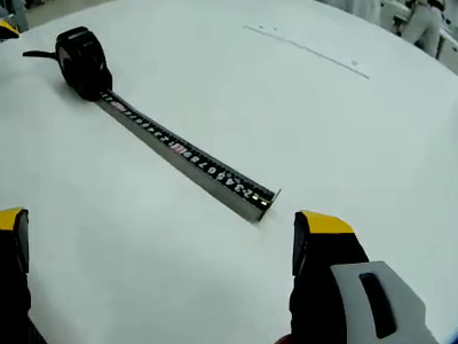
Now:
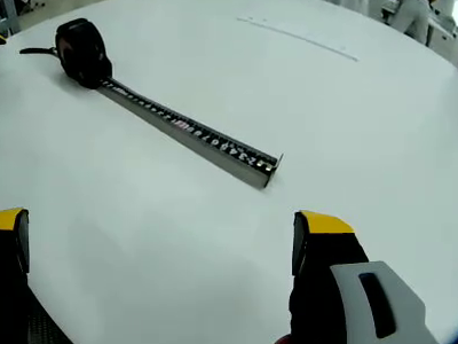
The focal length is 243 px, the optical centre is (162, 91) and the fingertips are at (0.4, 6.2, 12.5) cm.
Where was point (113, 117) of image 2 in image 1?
[111, 132]
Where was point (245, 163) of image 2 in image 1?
[240, 195]
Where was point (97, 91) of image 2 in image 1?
[96, 103]
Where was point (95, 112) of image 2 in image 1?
[93, 126]
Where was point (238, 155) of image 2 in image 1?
[234, 186]
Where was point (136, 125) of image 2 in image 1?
[133, 143]
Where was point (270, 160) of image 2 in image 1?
[267, 194]
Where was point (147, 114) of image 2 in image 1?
[144, 133]
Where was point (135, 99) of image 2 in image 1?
[133, 116]
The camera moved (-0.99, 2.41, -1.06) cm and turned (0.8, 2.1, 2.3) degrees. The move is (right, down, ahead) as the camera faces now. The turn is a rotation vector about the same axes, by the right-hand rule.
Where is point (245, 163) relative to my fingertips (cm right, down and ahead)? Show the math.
In image 1: (240, 195)
Lens distortion: too large to triangulate
Depth ≈ 19.4 cm
Right of the camera ≈ 7.1 cm
Down from the camera ≈ 6.1 cm
From the fingertips = (right, down, depth) − fingertips = (7.1, 6.1, 19.4) − (0.4, 6.2, 12.5) = (6.7, -0.1, 6.9) cm
Between the fingers? no
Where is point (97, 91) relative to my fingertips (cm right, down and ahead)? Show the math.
In image 1: (96, 103)
Lens distortion: too large to triangulate
Depth ≈ 30.9 cm
Right of the camera ≈ -8.5 cm
Down from the camera ≈ -0.1 cm
From the fingertips = (right, down, depth) − fingertips = (-8.5, -0.1, 30.9) − (0.4, 6.2, 12.5) = (-8.9, -6.3, 18.4) cm
Between the fingers? no
